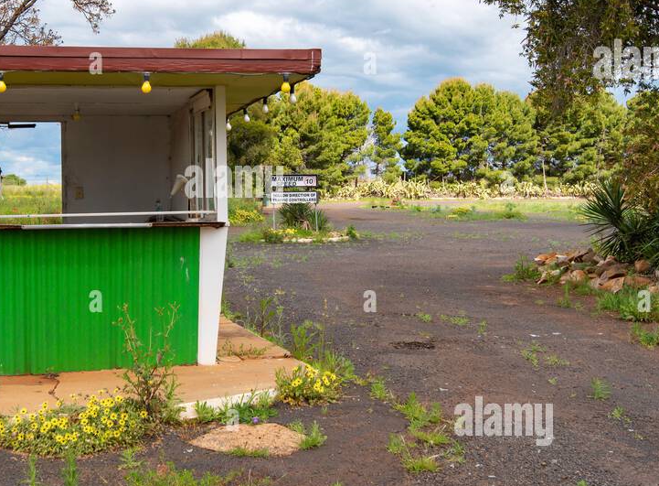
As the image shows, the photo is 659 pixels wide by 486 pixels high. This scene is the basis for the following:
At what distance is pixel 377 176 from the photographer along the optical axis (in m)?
45.0

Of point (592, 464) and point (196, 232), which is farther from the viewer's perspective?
point (196, 232)

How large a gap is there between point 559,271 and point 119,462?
10521mm

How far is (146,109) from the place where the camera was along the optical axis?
8.89 meters

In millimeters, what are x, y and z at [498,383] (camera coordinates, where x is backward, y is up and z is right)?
(-7439, -1219, 1458)

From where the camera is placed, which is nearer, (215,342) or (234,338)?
(215,342)

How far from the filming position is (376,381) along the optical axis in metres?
7.22

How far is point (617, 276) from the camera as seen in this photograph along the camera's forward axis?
13.1 m

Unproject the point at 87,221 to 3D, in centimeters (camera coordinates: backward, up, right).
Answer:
(-1050, 27, -317)

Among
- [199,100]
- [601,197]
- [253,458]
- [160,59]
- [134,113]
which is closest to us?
[253,458]

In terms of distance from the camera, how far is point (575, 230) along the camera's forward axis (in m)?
25.1

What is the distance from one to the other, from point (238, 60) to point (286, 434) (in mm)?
2891

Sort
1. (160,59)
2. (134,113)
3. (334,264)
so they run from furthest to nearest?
(334,264) → (134,113) → (160,59)

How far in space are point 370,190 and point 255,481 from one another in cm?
3921

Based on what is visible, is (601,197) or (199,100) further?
(601,197)

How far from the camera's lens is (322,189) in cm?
4115

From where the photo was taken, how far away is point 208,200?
294 inches

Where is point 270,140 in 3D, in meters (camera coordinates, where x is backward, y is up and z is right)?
(-30.41, 3.80, -2.22)

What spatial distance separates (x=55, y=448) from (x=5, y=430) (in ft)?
1.37

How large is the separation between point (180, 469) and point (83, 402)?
1.24m

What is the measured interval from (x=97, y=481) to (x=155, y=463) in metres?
0.43

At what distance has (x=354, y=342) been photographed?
9117 millimetres

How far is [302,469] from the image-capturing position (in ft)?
16.5
